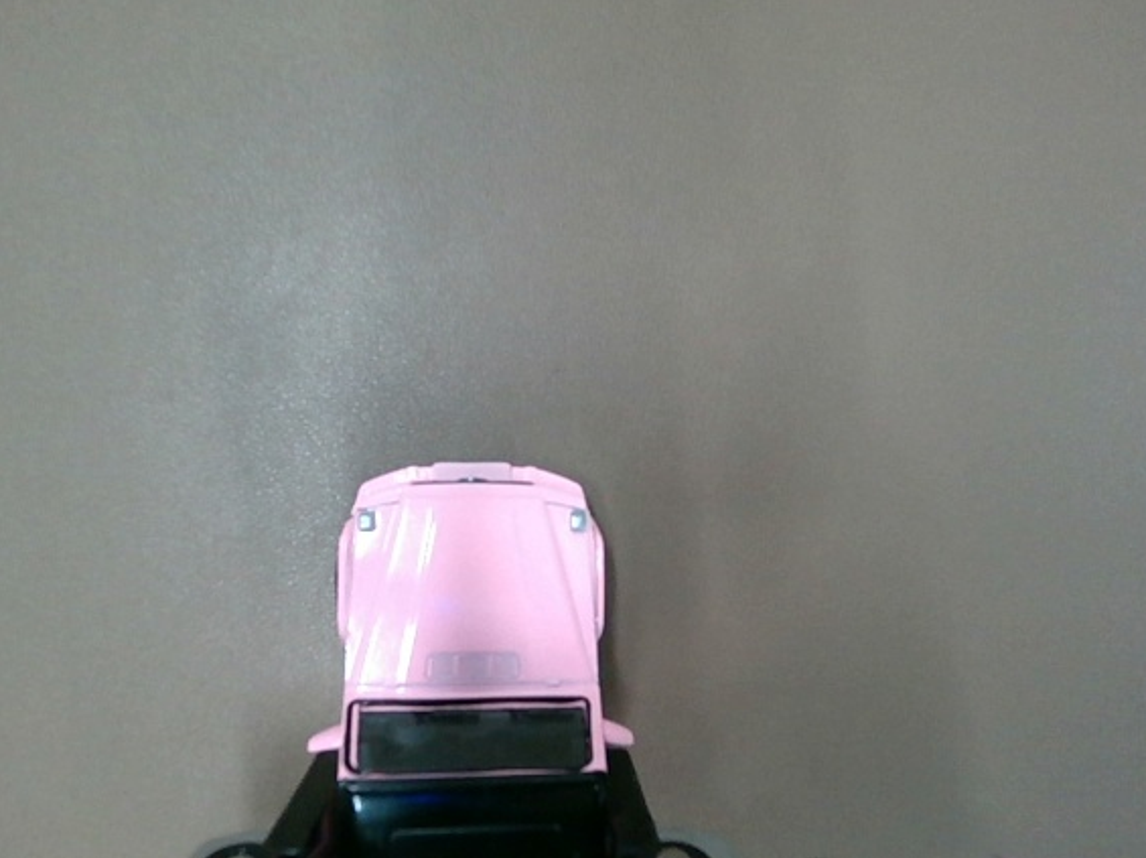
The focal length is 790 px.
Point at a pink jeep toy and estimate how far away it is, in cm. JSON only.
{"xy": [471, 562], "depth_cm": 14.5}
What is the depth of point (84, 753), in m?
0.17
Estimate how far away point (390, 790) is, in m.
0.12
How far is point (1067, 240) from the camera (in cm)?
17.5
